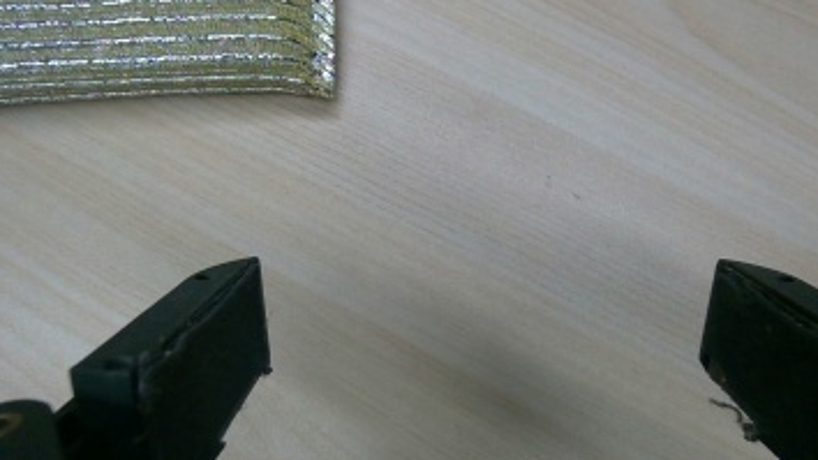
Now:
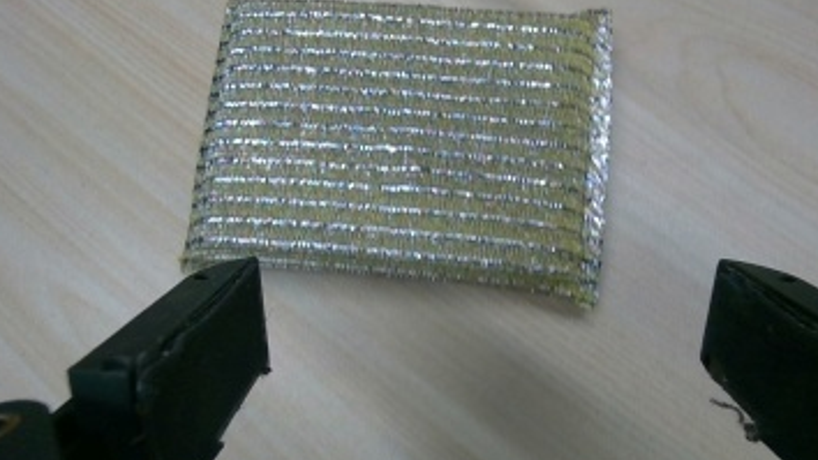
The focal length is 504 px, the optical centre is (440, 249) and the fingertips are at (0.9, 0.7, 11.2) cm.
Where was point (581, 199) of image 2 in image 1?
out of view
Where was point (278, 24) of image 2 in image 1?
out of view
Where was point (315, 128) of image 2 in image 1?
out of view
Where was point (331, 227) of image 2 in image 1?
[54, 45]
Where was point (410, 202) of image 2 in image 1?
[133, 12]
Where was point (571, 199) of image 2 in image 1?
out of view
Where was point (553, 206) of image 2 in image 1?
[273, 1]
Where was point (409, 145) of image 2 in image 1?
out of view
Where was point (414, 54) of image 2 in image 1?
out of view
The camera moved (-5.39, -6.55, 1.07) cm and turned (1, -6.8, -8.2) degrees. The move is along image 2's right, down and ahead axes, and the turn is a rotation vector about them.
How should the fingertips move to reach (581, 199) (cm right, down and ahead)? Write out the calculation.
Same point in image 1: out of view, so can't triangulate
Depth ≈ 15.2 cm
Right of the camera = (x - centre x) · depth / focal length = (581 - 440) · 15.2 / 504 = 4.3 cm
Down from the camera = (y - centre y) · depth / focal length = (199 - 249) · 15.2 / 504 = -1.5 cm
Offset = (right, down, depth) - fingertips = (4.3, -1.5, 15.2) - (0.9, 0.7, 11.2) = (3.4, -2.2, 4.0) cm
Between the fingers? no
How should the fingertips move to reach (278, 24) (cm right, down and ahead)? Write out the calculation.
Same point in image 1: out of view, so can't triangulate
Depth ≈ 16.9 cm
Right of the camera = (x - centre x) · depth / focal length = (278 - 440) · 16.9 / 504 = -5.4 cm
Down from the camera = (y - centre y) · depth / focal length = (24 - 249) · 16.9 / 504 = -7.5 cm
Offset = (right, down, depth) - fingertips = (-5.4, -7.5, 16.9) - (0.9, 0.7, 11.2) = (-6.3, -8.2, 5.7) cm
Between the fingers? no
